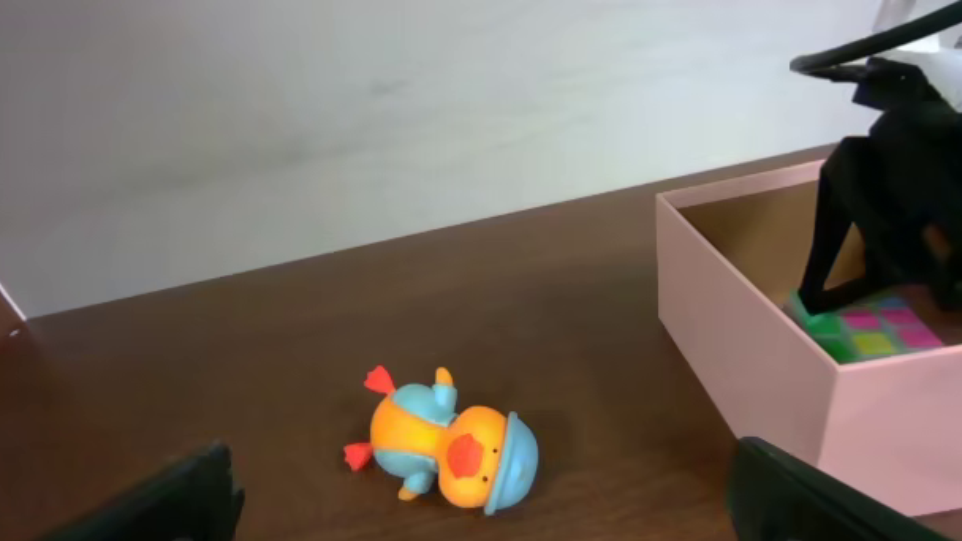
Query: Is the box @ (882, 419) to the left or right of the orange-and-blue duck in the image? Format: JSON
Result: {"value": "right"}
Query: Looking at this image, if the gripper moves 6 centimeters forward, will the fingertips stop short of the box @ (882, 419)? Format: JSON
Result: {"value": true}
